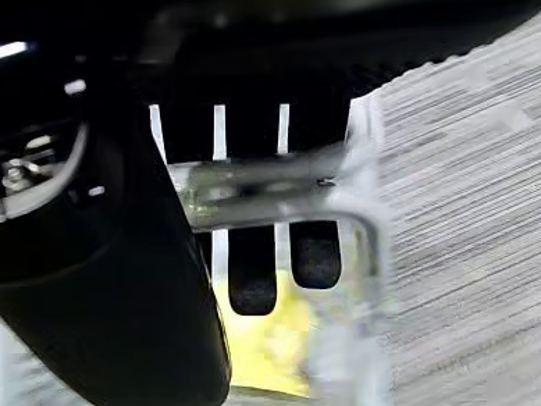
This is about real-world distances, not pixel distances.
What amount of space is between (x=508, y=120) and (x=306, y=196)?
817 mm

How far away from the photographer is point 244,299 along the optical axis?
118 mm

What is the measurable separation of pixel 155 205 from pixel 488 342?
2.147 ft

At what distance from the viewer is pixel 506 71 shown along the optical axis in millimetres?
854

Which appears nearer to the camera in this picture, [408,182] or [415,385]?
[415,385]

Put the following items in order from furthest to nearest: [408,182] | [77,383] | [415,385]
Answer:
[408,182], [415,385], [77,383]

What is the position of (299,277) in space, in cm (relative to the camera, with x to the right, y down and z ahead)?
(0.8, 2.1, 11.7)

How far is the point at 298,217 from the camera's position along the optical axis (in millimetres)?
99

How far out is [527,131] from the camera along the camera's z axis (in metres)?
0.780

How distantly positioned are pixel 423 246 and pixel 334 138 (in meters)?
0.635

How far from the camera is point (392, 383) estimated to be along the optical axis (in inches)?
23.01

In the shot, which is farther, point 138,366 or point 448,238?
point 448,238

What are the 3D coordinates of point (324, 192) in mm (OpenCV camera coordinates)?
(12, -2, 97)

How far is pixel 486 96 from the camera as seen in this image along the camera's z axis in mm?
830

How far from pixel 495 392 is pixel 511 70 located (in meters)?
0.584

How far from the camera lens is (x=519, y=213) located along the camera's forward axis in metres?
0.703

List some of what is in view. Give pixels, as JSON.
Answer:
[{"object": "yellow vegetable", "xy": [276, 337]}]

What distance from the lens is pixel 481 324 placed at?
618 mm
